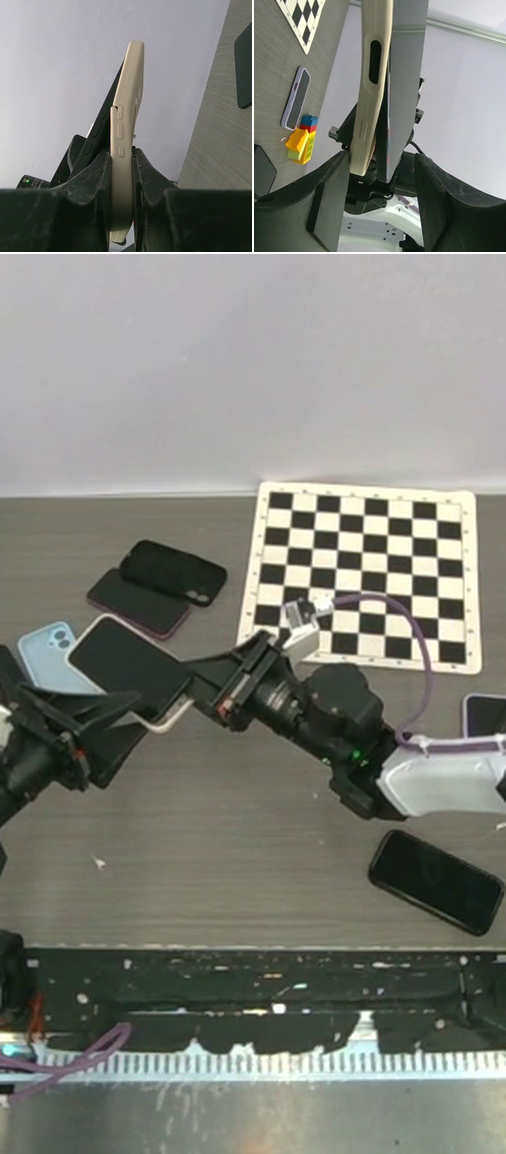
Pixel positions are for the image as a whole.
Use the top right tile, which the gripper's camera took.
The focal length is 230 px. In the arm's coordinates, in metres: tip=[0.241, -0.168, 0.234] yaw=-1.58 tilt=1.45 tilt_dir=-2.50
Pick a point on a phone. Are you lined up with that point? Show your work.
Phone: pixel (401, 94)
Spot straight below the gripper: (380, 154)
Gap right in the picture ≈ 0.042 m
Gap up in the picture ≈ 0.010 m
Picture right, in the arm's axes = (cos(yaw), sin(yaw)) = (cos(-1.58), sin(-1.58)) = (-0.009, -1.000)
Picture up, in the arm's axes = (-sin(yaw), cos(yaw)) = (1.000, -0.009)
Move = gap right * picture right + gap up * picture up = 0.042 * (-0.009, -1.000) + 0.010 * (1.000, -0.009) = (0.010, -0.042) m
Target = tip + move = (0.241, -0.168) + (0.010, -0.042) = (0.251, -0.210) m
Length of the move = sqrt(0.010^2 + (-0.042)^2) = 0.043 m
Lined up (within 0.02 m)? 0.043 >= 0.02, so no
